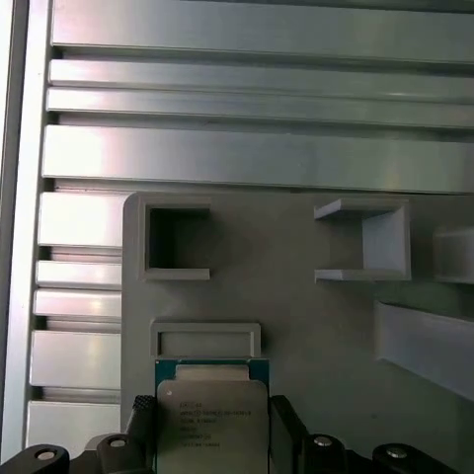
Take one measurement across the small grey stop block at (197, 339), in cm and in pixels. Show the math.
Real size ≈ 5.7 cm
Edges: (151, 339), (260, 339)
Apparent size = 260 - 151 = 109 px
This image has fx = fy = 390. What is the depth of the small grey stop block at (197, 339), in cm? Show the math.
Distance from the camera = focal length × real size / apparent size = 390 × 5.7 / 109 = 20.4 cm
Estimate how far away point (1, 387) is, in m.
0.222
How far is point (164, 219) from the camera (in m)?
0.215
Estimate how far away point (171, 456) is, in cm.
13.9
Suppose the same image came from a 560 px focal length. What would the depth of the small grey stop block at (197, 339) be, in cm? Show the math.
Distance from the camera = focal length × real size / apparent size = 560 × 5.7 / 109 = 29.3 cm
